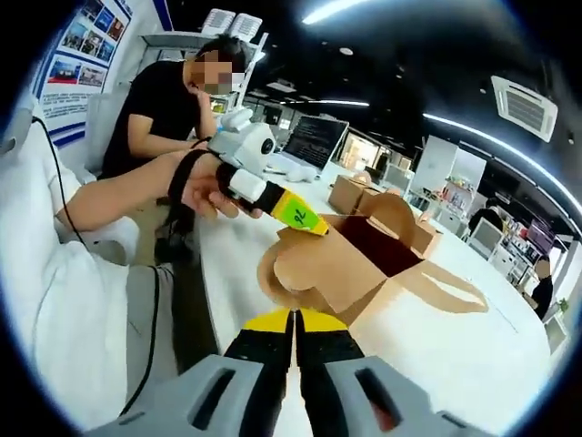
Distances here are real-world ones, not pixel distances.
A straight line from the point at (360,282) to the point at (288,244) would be 6.8 cm long.
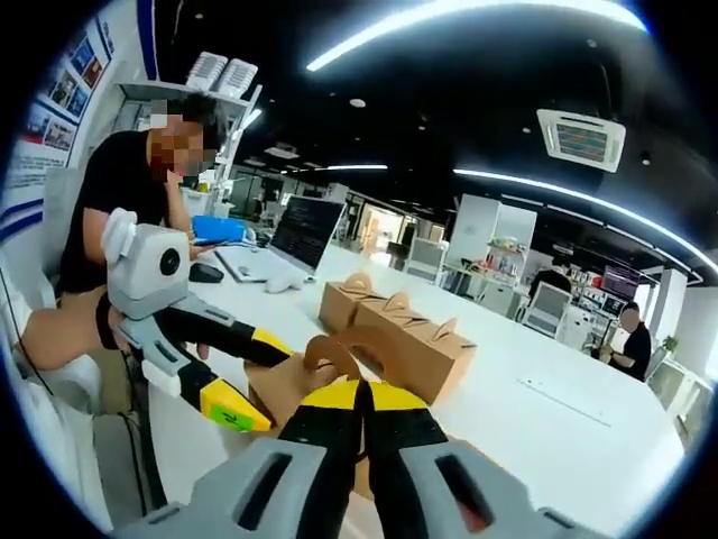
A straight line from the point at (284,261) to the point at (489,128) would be 297.2 cm long.
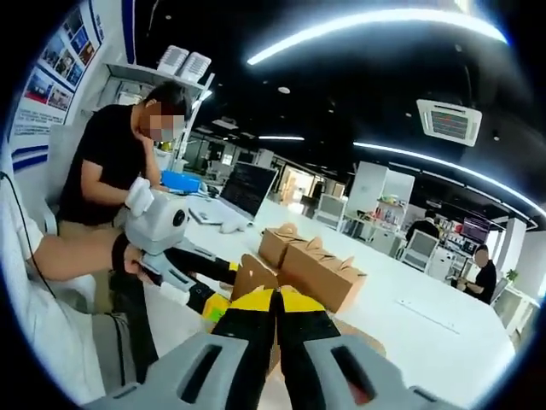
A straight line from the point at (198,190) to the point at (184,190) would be 11.7 cm long.
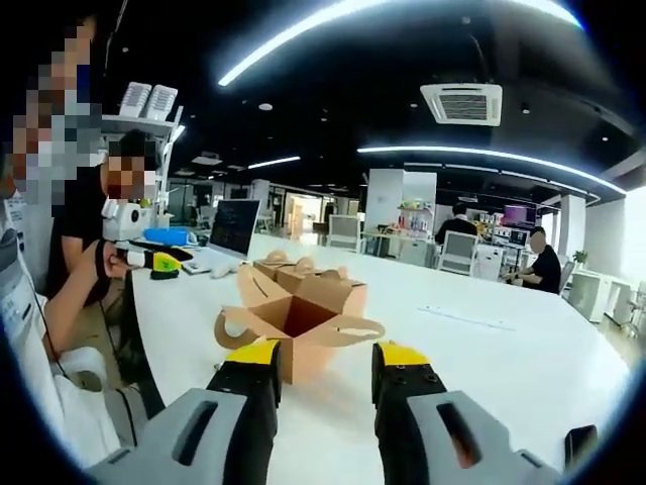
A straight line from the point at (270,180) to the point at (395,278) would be 508.8 cm long.
